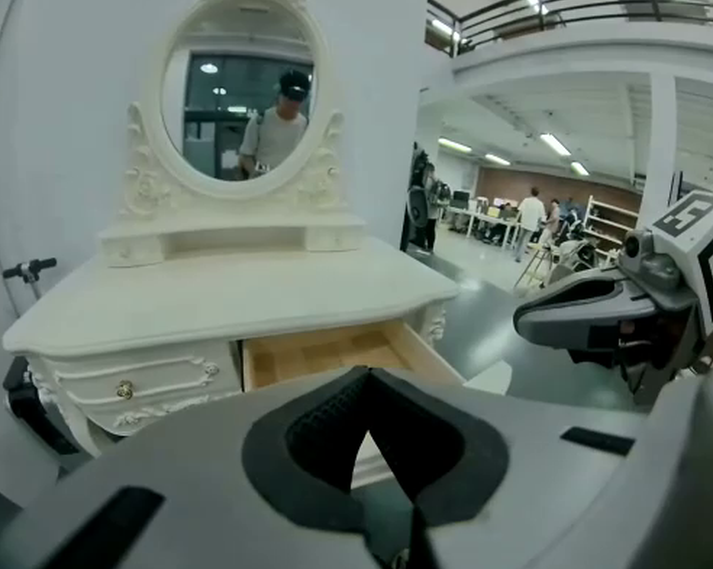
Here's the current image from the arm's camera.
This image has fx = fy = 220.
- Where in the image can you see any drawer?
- <319, 352>
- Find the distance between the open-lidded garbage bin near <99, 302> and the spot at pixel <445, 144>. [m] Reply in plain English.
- No open-lidded garbage bin in view, so I can't say.
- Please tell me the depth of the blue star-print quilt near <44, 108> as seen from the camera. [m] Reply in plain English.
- I'd need a view that shows the blue star-print quilt, and this one doesn't.
